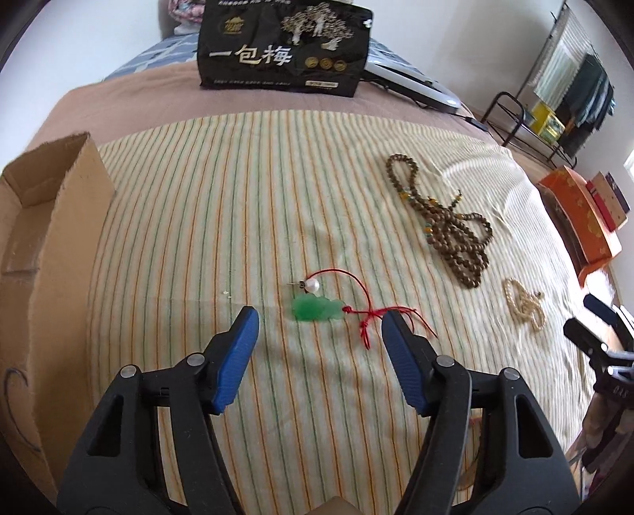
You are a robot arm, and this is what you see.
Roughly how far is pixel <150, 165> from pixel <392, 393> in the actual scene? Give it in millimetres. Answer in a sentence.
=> The direct distance between pixel <150, 165> and pixel <392, 393> works out to 261 millimetres.
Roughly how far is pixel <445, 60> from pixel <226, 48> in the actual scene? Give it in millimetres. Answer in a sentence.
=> The direct distance between pixel <445, 60> and pixel <226, 48> works out to 1812 millimetres.
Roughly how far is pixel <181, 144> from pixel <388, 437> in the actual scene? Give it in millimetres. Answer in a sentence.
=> The direct distance between pixel <181, 144> and pixel <388, 437> works out to 289 millimetres.
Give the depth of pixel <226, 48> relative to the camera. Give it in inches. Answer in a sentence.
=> From the viewpoint of this photo, pixel <226, 48> is 8.8 inches away.
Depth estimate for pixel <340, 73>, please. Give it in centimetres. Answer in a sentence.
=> Pixel <340, 73> lies at roughly 27.9 centimetres from the camera.
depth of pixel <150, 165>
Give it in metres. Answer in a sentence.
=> The camera is separated from pixel <150, 165> by 0.175 metres.
